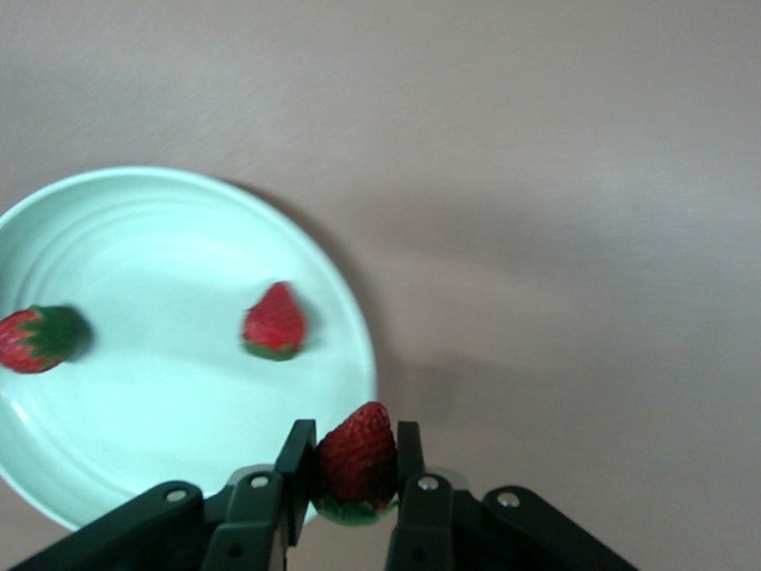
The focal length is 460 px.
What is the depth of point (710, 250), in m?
0.225
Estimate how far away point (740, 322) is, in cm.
23.4
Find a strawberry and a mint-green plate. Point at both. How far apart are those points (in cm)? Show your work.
Strawberry: pixel (357, 458), depth ≈ 13.8 cm
Mint-green plate: pixel (155, 238), depth ≈ 22.0 cm
Gap across the image ≈ 12.7 cm
Depth gap = 22.0 - 13.8 = 8.2 cm
Total distance = sqrt(gap across the image^2 + depth gap^2) = sqrt(12.7^2 + 8.2^2) = 15.1 cm
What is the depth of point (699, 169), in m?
0.216
